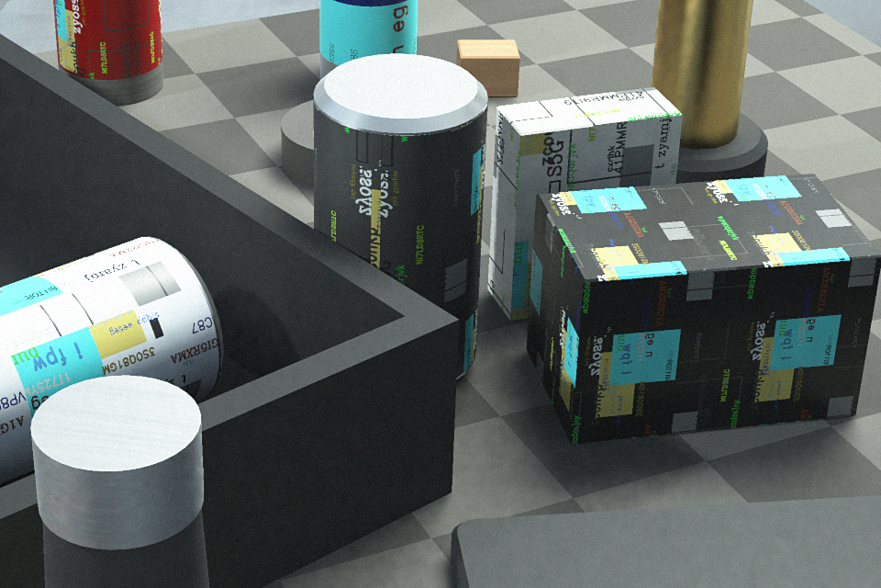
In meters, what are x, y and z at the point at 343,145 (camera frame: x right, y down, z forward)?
(-0.036, -0.055, 0.714)

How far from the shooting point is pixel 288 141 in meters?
0.920

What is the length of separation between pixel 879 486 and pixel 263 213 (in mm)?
254

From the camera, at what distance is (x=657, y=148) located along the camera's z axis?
2.620 ft

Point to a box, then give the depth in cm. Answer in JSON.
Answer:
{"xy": [698, 306], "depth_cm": 72.1}

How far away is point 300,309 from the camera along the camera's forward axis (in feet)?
2.390

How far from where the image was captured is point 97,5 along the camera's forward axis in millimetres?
957

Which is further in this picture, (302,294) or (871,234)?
(871,234)

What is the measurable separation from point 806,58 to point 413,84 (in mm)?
400

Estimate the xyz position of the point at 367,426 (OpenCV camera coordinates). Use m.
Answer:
(-0.025, 0.046, 0.666)

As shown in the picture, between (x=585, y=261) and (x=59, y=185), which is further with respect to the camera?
(x=59, y=185)

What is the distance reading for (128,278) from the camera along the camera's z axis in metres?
0.708

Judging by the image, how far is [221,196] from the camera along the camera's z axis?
0.749m

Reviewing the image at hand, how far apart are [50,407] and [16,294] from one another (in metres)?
0.355

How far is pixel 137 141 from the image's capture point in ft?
2.580

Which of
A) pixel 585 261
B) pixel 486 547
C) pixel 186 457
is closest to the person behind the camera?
pixel 186 457

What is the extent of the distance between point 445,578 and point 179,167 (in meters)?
0.206

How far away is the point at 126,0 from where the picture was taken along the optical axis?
3.150ft
